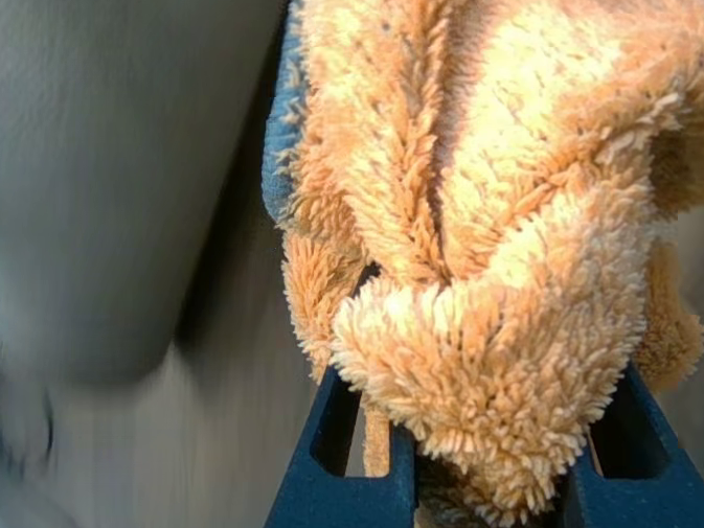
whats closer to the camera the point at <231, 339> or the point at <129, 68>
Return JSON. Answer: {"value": "point at <129, 68>"}
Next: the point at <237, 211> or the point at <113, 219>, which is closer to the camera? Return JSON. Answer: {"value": "point at <113, 219>"}
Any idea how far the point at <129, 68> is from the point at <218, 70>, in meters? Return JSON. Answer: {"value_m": 0.039}
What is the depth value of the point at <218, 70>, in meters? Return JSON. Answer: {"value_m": 0.304}
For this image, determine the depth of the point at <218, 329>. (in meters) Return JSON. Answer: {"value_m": 0.428}
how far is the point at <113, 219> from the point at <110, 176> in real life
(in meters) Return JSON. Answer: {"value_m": 0.026}
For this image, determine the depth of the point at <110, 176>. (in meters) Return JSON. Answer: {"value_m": 0.310}
